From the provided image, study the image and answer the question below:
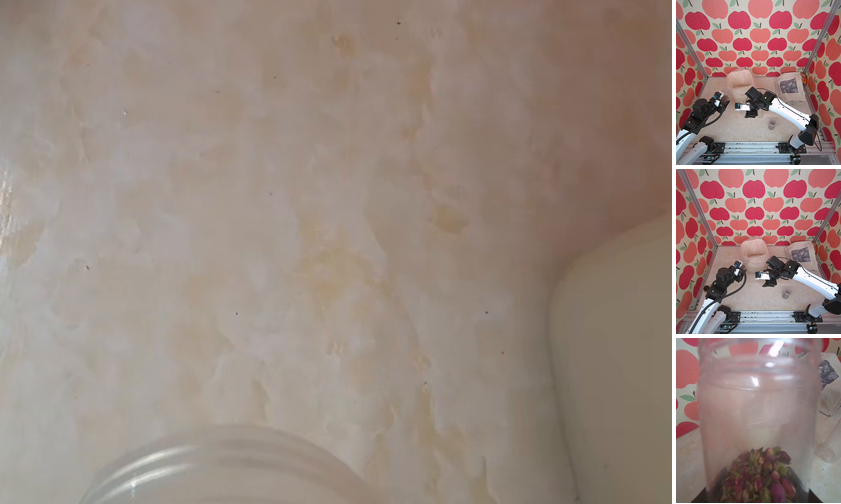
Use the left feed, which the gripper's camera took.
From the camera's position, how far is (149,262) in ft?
1.053

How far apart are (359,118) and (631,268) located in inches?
6.20

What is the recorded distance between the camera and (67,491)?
11.14 inches

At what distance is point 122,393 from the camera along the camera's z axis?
0.989 feet

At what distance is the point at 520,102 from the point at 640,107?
78 mm

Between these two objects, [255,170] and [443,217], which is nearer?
[255,170]

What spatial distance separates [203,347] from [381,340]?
99 mm

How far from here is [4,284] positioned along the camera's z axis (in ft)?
0.972

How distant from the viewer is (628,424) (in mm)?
305

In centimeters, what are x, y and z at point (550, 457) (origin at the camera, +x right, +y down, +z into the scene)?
(11.4, 10.8, 36.0)

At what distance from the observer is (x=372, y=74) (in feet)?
1.257

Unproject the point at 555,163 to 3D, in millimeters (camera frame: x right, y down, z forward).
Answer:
(124, -47, 403)

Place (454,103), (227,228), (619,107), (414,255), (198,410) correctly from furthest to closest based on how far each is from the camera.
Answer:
1. (619,107)
2. (454,103)
3. (414,255)
4. (227,228)
5. (198,410)

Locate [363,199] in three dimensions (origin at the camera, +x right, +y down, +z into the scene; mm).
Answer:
(12, -26, 364)

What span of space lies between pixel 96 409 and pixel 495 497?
0.221m

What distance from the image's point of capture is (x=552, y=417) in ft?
1.201

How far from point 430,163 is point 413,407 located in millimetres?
132

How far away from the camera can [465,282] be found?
0.370 metres

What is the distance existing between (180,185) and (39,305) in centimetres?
9.8

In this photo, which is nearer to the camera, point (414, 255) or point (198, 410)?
point (198, 410)

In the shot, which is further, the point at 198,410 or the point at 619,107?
the point at 619,107

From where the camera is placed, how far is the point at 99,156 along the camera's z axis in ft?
1.068

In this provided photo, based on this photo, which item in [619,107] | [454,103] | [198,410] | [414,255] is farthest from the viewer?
[619,107]
